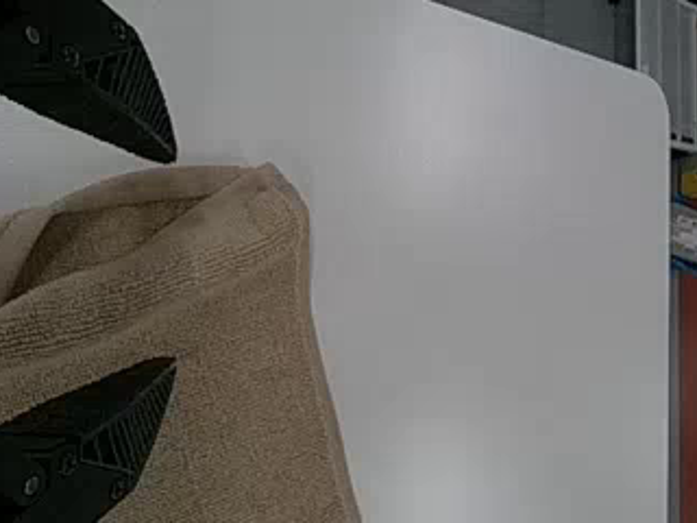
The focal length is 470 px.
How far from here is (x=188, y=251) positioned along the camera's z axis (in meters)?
0.224

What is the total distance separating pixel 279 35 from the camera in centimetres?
25.7

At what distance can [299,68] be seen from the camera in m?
0.262

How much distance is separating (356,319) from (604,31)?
1.886 m

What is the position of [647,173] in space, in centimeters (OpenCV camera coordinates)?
(26.3, -7.8, 40.9)

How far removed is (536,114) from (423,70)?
104 millimetres

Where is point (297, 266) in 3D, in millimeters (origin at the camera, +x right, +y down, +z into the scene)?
(-27, 3, 249)

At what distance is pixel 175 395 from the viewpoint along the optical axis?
22.8cm

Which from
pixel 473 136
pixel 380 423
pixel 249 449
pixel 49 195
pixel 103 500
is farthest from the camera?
pixel 473 136

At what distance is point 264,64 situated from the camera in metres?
0.253

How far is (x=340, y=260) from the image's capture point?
27.3 cm

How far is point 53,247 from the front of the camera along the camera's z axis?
0.209 meters

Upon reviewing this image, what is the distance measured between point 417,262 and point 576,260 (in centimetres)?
15.1

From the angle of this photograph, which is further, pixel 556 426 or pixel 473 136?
pixel 556 426

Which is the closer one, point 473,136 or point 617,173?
point 473,136

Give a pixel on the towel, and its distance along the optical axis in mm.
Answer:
[240, 327], 240 mm

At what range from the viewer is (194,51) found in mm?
237

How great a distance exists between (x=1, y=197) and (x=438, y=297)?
23.7cm
